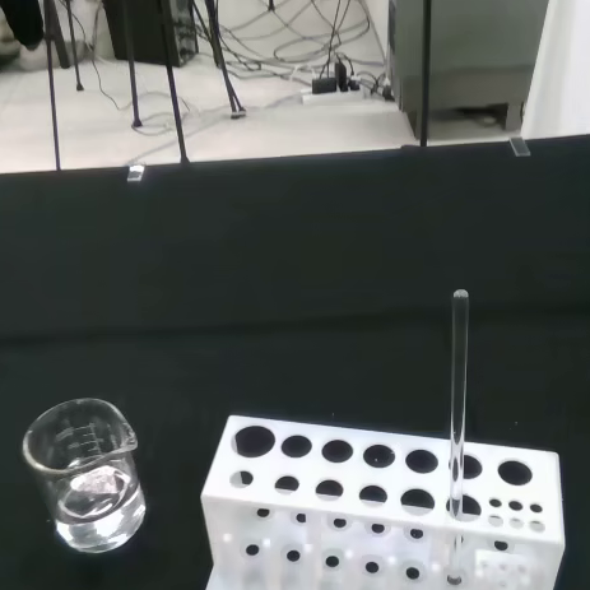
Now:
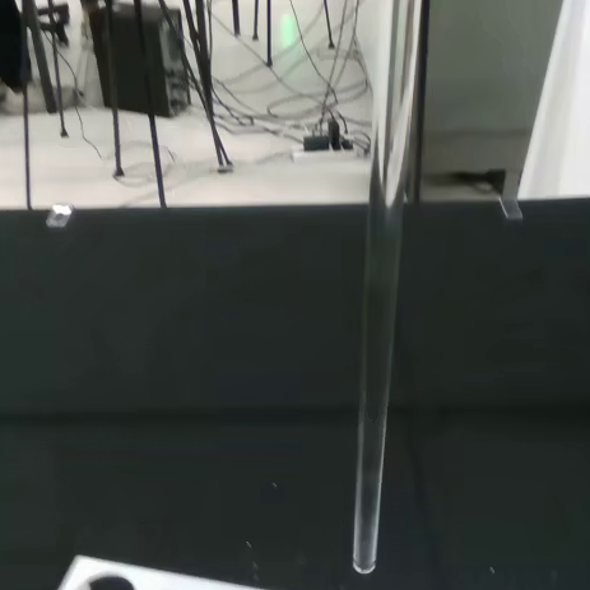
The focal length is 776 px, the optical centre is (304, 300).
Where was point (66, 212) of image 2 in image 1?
[140, 169]
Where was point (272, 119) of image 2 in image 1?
[278, 63]
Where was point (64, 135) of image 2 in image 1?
[80, 89]
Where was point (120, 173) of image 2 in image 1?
[138, 124]
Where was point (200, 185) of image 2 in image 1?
[216, 132]
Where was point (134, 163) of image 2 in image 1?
[151, 114]
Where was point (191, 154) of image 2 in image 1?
[204, 102]
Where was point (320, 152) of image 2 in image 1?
[328, 94]
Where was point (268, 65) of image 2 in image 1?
[271, 9]
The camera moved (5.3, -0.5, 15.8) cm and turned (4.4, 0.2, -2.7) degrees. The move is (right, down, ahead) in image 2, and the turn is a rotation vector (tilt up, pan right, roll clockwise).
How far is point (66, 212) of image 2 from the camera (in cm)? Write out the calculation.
Match in image 1: (140, 169)
Lens distortion: small
With the camera's turn undone = (140, 169) rotated by (-4.4, -0.2, 2.7) degrees = (144, 222)
Disparity in x = 144 - 66 = 78 px
Pixels from centre = 144 - 304 = -160 px
Depth = (focal length × move right - pixels from centre × move ahead) / disparity = (776 × 5.3 - (-160) × 15.8) / 78 = (4112.8 - (-2528)) / 78 = 6640.8 / 78 = 85.1 cm
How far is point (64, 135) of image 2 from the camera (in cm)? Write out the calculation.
Match in image 1: (80, 89)
Lens distortion: small
With the camera's turn undone = (80, 89) rotated by (-4.4, -0.2, 2.7) degrees = (90, 141)
Disparity in x = 90 - 64 = 26 px
Pixels from centre = 90 - 304 = -214 px
Depth = (focal length × move right - pixels from centre × move ahead) / disparity = (776 × 5.3 - (-214) × 15.8) / 26 = (4112.8 - (-3381.2)) / 26 = 7494 / 26 = 288.2 cm
